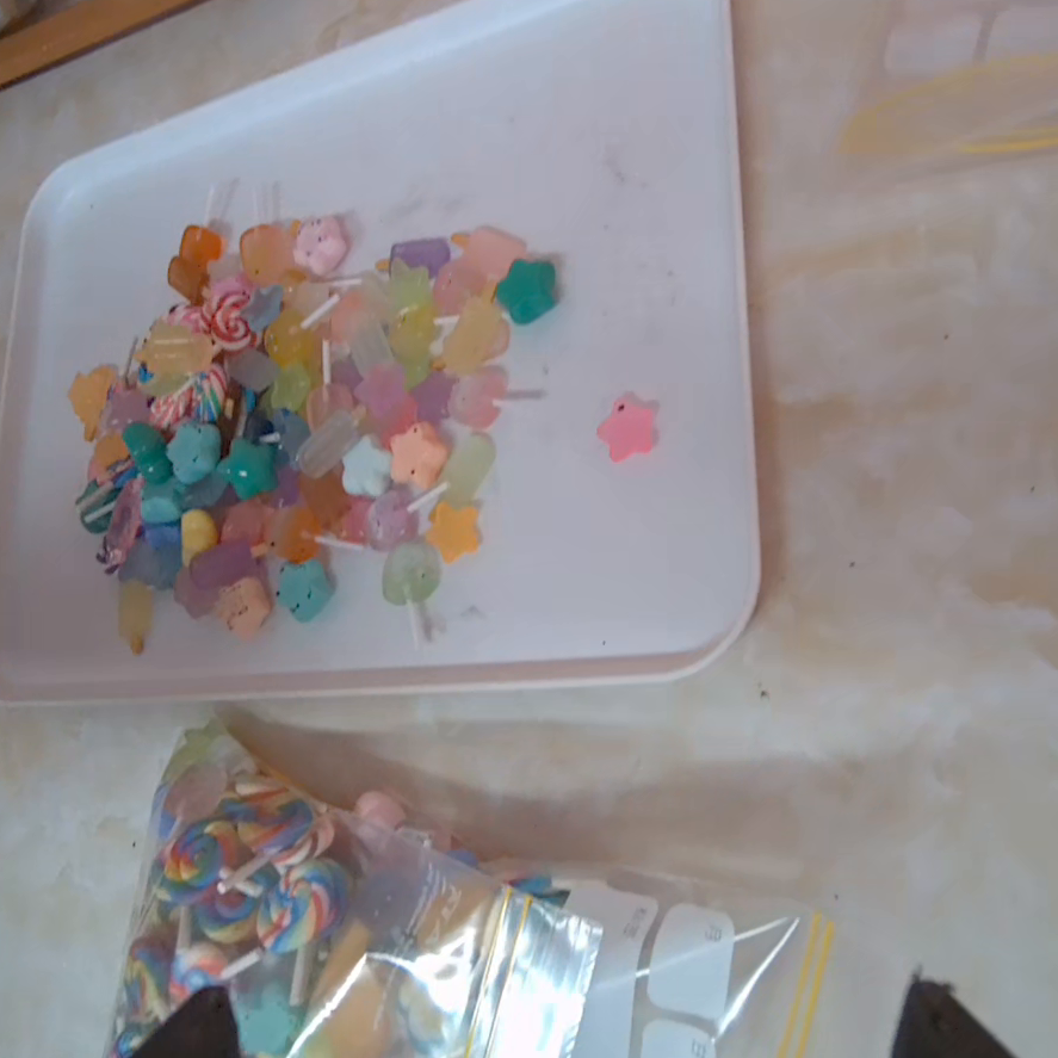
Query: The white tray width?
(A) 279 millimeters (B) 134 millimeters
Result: (A)
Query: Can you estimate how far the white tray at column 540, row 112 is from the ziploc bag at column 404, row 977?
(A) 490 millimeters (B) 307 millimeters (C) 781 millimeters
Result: (B)
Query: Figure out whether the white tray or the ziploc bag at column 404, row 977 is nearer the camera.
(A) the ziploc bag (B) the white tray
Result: (A)
